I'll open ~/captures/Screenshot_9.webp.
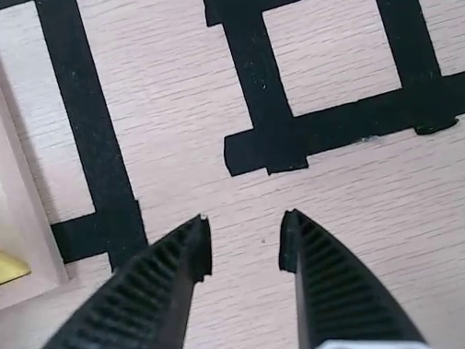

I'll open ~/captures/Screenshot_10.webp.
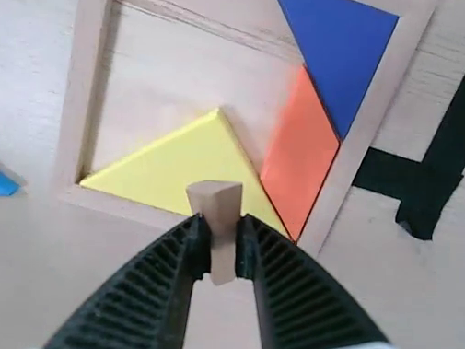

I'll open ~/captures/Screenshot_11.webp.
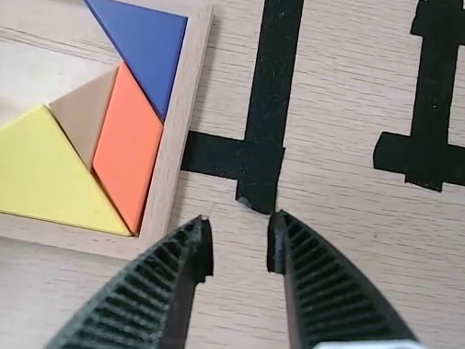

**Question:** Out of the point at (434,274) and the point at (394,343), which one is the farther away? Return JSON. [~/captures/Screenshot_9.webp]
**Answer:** {"answer": "point at (434,274)"}

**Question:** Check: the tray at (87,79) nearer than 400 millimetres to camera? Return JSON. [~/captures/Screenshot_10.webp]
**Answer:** {"answer": true}

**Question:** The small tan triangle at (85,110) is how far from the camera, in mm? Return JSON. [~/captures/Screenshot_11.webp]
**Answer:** {"answer_mm": 186}

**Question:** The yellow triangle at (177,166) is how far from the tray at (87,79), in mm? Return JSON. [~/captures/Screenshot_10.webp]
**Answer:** {"answer_mm": 49}

